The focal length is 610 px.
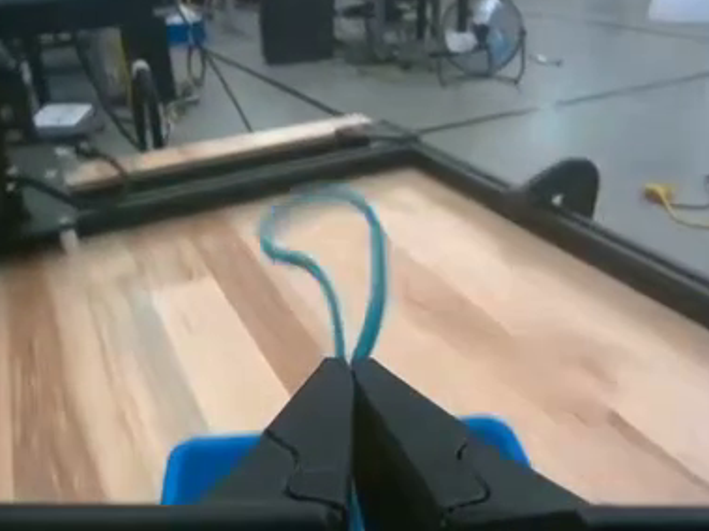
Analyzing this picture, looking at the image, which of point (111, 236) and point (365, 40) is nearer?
point (111, 236)

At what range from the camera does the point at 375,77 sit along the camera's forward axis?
432.5 cm

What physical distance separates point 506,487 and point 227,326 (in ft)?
1.00

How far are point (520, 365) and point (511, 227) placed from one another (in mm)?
168

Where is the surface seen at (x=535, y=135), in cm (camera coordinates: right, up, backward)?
(93.1, 67.4, -328.0)

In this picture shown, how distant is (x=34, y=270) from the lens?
413mm

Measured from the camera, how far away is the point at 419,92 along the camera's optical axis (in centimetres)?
396.2

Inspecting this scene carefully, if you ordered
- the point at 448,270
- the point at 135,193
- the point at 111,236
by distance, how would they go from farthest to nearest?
the point at 135,193, the point at 111,236, the point at 448,270

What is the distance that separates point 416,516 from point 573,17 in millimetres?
5149

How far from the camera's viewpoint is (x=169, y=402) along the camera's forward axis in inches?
11.66

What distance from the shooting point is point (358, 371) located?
100 millimetres

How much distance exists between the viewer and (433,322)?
1.179 ft

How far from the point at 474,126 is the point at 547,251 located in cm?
309.9

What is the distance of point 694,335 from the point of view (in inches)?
13.79

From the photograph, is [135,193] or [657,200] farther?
[657,200]

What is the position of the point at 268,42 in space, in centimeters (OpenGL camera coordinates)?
(-60.6, 155.3, -421.0)

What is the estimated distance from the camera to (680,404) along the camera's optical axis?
0.992ft

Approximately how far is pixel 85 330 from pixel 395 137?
0.35 metres

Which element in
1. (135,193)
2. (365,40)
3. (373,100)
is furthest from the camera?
(365,40)

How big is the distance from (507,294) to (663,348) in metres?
0.09

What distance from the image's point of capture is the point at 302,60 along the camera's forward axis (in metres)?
4.41

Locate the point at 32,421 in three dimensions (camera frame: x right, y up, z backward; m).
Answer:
(-0.158, -0.077, -0.282)

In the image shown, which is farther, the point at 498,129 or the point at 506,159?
the point at 498,129
